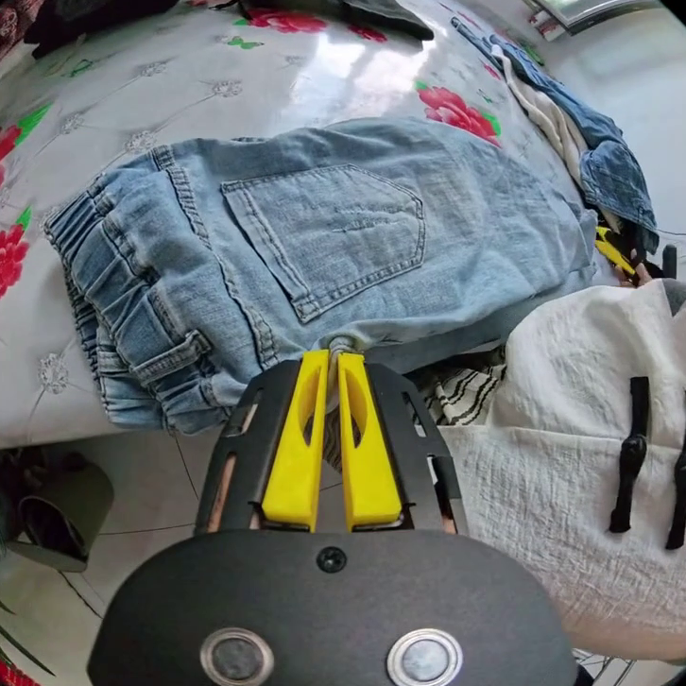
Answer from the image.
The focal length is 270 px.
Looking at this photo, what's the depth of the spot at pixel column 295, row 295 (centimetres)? 16.5 cm
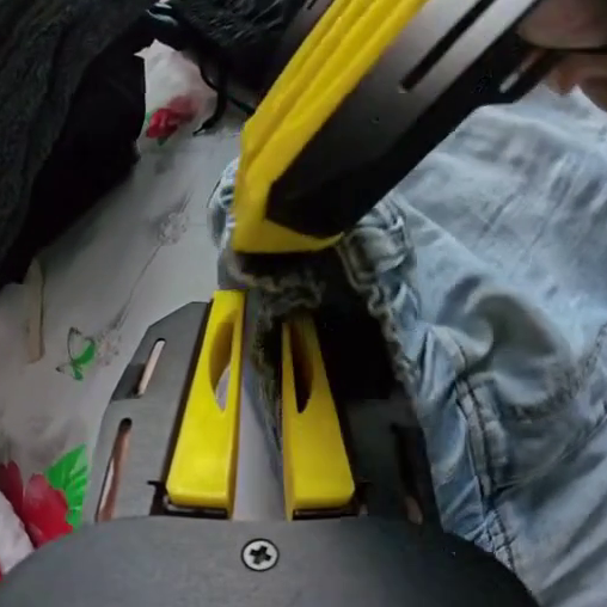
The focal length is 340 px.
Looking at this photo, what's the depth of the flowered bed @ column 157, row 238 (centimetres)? 23.8 cm
